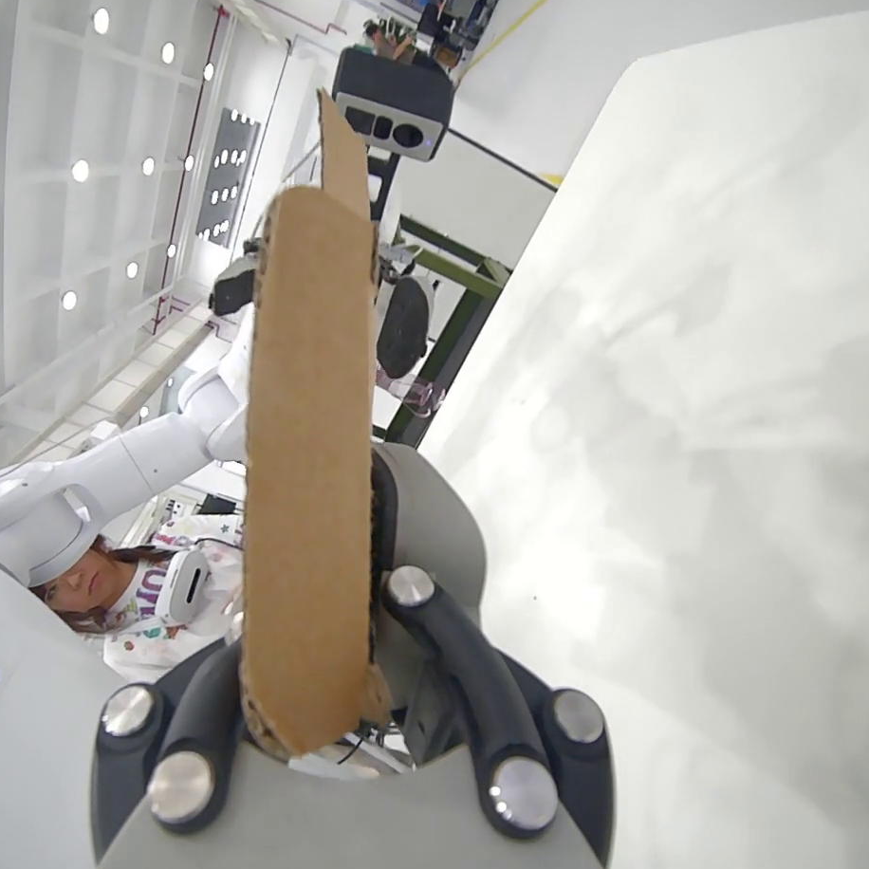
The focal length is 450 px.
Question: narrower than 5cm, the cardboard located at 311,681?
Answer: Yes.

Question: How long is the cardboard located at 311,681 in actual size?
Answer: Approx. 9cm.

